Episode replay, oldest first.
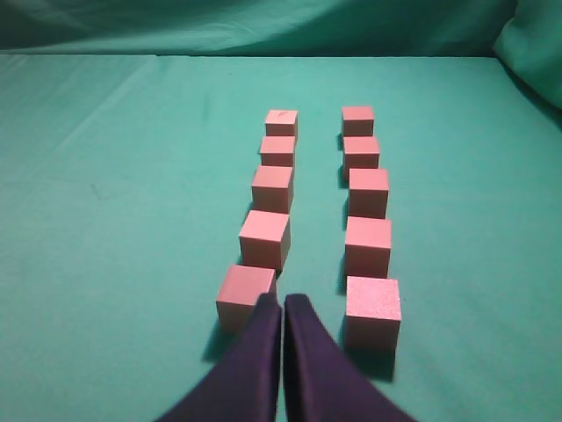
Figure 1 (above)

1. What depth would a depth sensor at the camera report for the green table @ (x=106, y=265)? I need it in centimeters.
31.4 cm
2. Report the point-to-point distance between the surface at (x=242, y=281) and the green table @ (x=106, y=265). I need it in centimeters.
11.4 cm
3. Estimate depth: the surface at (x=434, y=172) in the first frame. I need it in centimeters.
40.1 cm
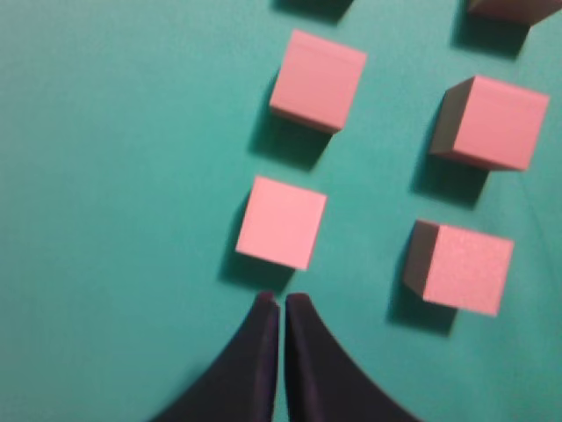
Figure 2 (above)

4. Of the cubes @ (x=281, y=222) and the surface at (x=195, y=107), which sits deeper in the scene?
the surface at (x=195, y=107)
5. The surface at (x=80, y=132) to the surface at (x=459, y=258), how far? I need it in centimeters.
17.2 cm
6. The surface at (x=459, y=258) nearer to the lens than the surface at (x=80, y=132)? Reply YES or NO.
YES
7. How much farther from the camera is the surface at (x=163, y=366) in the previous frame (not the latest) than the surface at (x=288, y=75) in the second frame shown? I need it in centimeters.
8.4 cm
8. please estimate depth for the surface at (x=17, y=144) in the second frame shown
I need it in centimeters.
19.4 cm
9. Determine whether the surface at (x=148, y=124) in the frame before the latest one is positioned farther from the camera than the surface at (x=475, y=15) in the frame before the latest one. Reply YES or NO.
NO
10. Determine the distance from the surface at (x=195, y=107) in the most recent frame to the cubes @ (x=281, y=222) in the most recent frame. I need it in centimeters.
7.0 cm
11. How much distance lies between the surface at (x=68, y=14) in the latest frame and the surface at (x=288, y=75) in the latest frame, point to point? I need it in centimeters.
10.9 cm
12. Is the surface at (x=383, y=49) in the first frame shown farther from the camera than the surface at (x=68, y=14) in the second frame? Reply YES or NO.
YES
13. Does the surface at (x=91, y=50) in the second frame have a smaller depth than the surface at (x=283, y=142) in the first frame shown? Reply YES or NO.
YES
